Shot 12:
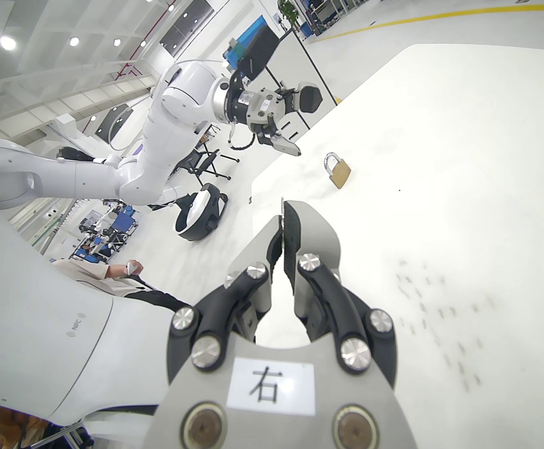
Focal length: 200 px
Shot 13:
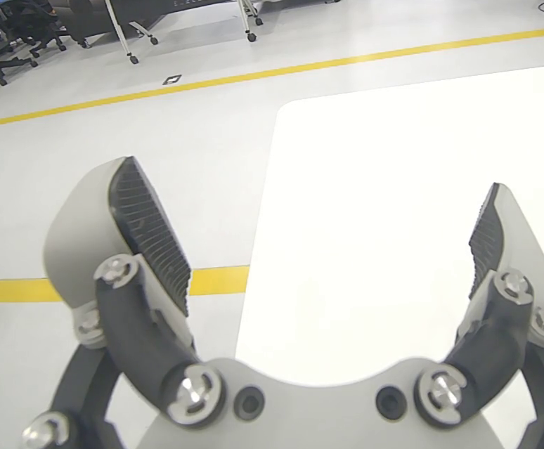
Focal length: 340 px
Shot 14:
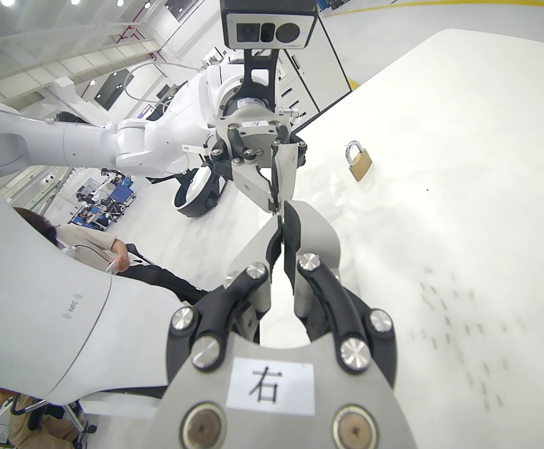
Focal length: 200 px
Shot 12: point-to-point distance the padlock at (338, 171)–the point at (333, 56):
14.1 ft.
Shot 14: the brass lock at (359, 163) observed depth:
1.1 ft.
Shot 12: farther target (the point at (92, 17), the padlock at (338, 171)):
The point at (92, 17).
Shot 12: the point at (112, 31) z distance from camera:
13.2 ft.
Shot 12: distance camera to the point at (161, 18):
15.6 ft.
